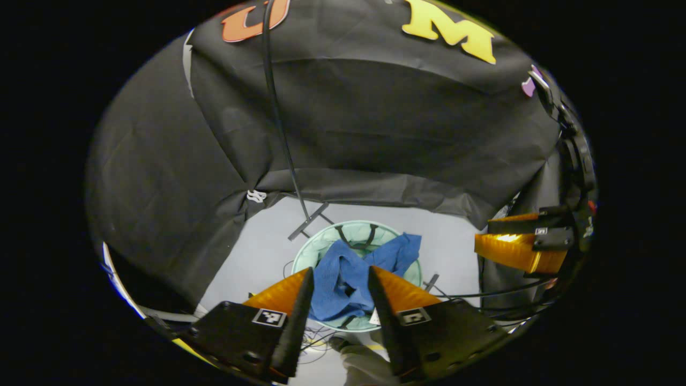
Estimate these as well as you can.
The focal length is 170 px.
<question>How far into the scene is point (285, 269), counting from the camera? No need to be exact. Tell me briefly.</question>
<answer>79cm from the camera.</answer>
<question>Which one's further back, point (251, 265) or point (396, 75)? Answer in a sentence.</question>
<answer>Point (251, 265) is deeper.</answer>
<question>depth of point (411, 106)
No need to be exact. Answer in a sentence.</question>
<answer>Its depth is about 44cm.</answer>
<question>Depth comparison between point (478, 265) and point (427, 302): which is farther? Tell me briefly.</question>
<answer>Farther: point (478, 265)</answer>
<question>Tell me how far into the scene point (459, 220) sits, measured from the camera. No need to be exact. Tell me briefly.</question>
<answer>Somewhere near 85cm.</answer>
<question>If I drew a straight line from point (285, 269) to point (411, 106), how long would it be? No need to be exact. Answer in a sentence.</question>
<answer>That's roughly 99cm.</answer>
